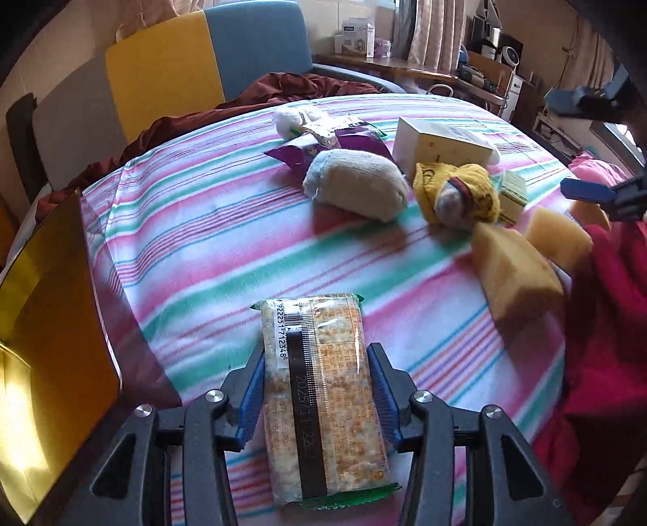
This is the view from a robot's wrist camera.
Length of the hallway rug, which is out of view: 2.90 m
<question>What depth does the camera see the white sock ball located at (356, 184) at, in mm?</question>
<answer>Approx. 170mm</answer>
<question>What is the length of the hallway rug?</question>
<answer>2.90 m</answer>
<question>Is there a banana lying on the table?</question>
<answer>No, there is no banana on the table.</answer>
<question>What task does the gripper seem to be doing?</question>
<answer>It seems to be picking up or putting down a clear packet of crackers on a table.</answer>
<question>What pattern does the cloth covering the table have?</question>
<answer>Multicoloured stripes</answer>
